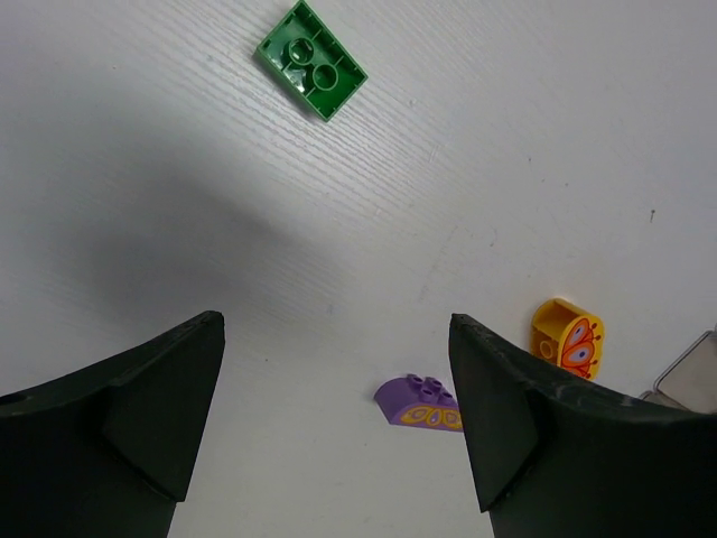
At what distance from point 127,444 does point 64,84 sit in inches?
7.67

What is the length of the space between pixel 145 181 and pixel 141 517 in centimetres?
18.1

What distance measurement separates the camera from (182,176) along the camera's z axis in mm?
234

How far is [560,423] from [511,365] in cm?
2.6

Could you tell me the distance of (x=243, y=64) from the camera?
0.739ft

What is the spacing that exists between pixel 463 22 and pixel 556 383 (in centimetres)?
23.4

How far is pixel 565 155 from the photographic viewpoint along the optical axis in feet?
0.972

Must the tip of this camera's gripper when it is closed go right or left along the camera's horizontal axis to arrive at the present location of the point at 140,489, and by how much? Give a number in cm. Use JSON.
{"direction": "left", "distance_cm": 4.0}

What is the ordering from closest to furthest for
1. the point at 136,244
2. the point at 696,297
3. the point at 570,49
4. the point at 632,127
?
the point at 136,244 → the point at 570,49 → the point at 632,127 → the point at 696,297

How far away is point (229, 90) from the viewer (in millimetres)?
227

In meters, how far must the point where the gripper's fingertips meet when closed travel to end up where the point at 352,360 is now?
0.157

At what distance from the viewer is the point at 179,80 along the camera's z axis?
0.720 ft

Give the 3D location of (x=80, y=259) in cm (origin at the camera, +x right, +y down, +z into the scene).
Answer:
(-14.4, -0.7, 23.3)

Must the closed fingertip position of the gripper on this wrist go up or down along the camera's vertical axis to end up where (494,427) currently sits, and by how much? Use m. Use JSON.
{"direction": "down", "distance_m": 0.019}

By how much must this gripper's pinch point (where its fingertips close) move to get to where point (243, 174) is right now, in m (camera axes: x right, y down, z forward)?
(-0.053, -0.071, 0.093)

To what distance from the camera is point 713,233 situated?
36.0cm

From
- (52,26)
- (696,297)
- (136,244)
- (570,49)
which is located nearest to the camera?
(52,26)

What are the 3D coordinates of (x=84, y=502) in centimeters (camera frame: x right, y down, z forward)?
(-4.6, 3.9, 7.5)

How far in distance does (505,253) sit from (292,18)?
7.89 inches

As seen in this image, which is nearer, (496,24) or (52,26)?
(52,26)

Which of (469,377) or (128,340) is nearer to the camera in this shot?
(469,377)

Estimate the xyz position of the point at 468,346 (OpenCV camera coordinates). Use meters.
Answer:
(0.033, 0.021, 0.123)

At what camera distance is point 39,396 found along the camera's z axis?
0.078 m

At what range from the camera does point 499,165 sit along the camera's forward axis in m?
0.285

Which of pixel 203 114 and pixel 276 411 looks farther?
pixel 276 411

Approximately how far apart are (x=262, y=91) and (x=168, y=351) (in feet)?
0.559

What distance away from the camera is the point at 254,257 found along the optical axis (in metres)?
0.259
